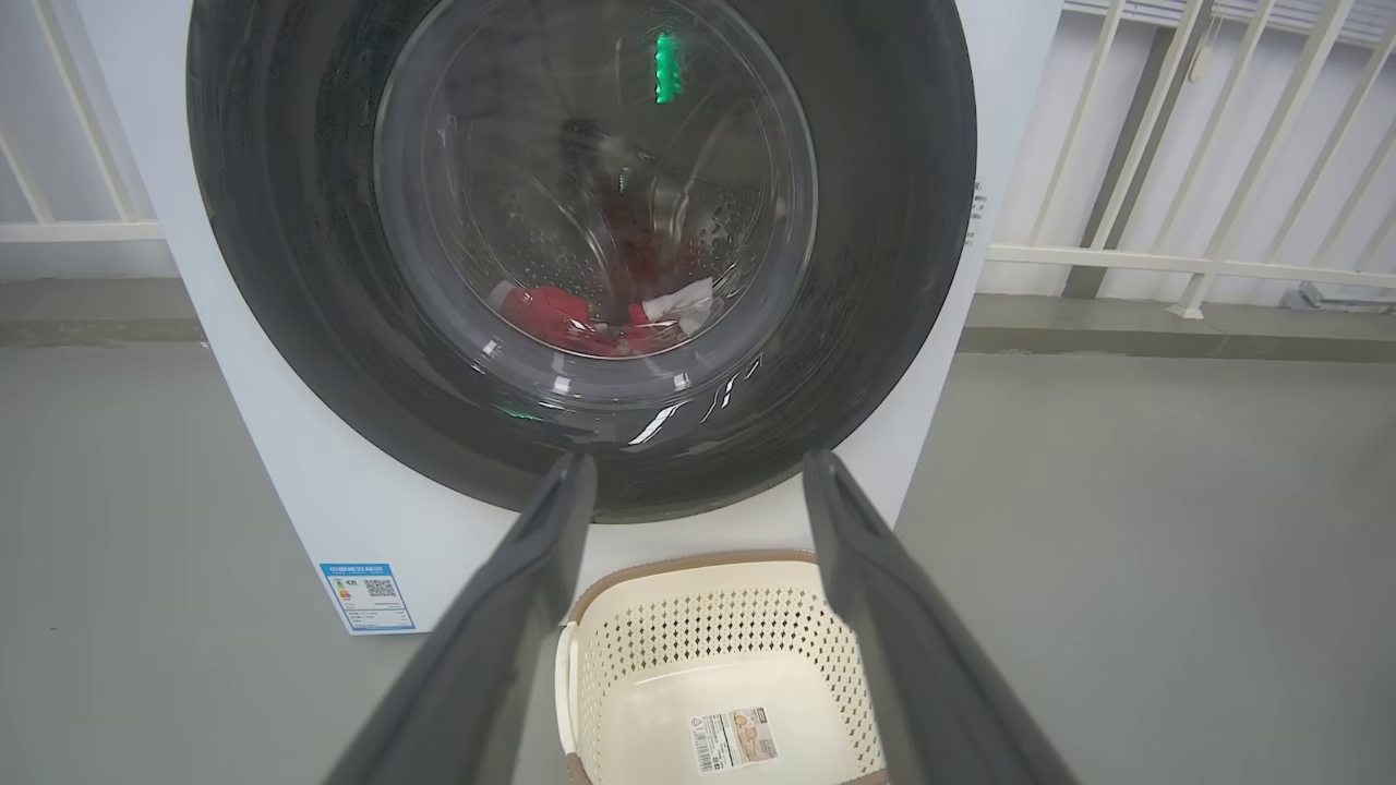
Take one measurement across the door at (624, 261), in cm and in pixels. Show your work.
Real size ≈ 45.9 cm
Edges: (226, 261), (958, 261)
Size in pixels = 958 − 226 = 732 px
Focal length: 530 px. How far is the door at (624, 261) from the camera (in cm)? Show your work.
Depth = focal length × real size / size in pixels = 530 × 45.9 / 732 = 33.2 cm
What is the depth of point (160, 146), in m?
0.303
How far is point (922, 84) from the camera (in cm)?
29.4
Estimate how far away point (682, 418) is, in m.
0.427
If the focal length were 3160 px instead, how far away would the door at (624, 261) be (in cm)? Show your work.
Depth = focal length × real size / size in pixels = 3160 × 45.9 / 732 = 198.1 cm
